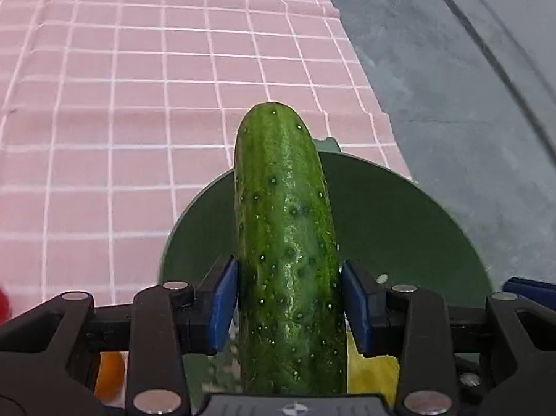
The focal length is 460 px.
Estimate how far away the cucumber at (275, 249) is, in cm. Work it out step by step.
Actual size ≈ 3.2 cm
Edges: (238, 251), (338, 247)
Apparent size = sqrt((338 - 238)^2 + (251 - 247)^2) = 100 px
Distance from the camera = focal length * actual size / apparent size = 460 * 3.2 / 100 = 14.7 cm
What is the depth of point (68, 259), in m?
0.269
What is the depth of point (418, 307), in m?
0.096
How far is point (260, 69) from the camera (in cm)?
43.1
